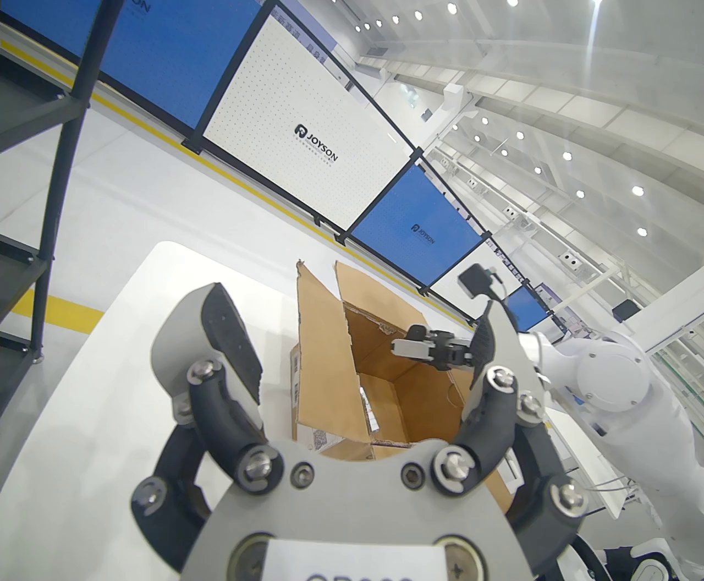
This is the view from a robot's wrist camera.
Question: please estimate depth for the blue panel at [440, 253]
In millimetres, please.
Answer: 3146 millimetres

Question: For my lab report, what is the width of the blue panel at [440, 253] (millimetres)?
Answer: 914 millimetres

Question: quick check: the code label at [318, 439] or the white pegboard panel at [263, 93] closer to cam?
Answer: The code label

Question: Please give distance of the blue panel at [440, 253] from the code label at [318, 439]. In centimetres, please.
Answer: 303.7 centimetres

